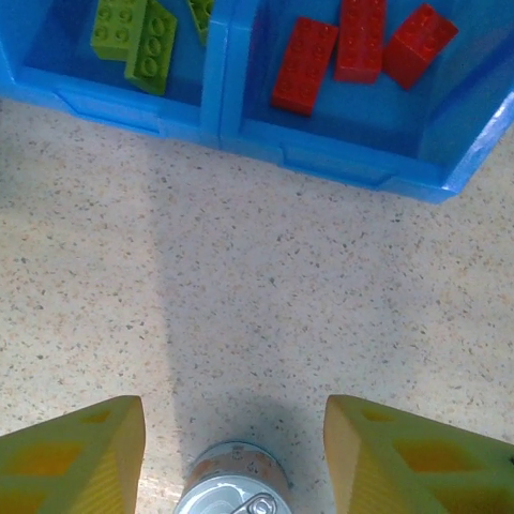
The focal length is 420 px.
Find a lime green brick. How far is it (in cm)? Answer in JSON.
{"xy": [148, 63], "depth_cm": 30.7}
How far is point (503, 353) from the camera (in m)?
0.29
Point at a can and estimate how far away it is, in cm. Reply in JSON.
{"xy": [237, 477], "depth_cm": 23.7}
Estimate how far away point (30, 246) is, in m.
0.32
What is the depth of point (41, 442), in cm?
7.0
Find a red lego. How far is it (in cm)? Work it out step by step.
Location: (313, 40)
Edges: (289, 110), (319, 22)
Apparent span = sqrt((319 - 289)^2 + (110 - 22)^2) = 93 px
Actual span ≈ 6.7 cm
Depth = focal length * actual span / apparent span = 420 * 6.7 / 93 = 30.3 cm
